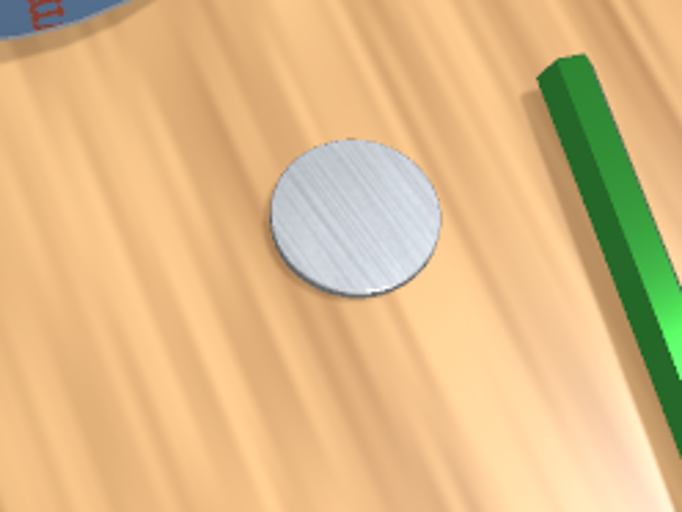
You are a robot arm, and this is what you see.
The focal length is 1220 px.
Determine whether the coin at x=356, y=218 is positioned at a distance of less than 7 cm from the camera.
no

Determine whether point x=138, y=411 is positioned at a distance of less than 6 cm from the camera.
no

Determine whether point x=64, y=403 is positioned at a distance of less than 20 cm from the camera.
yes

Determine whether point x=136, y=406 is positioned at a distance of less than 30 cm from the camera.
yes

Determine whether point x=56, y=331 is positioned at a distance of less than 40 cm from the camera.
yes

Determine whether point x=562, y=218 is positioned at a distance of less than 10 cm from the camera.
no

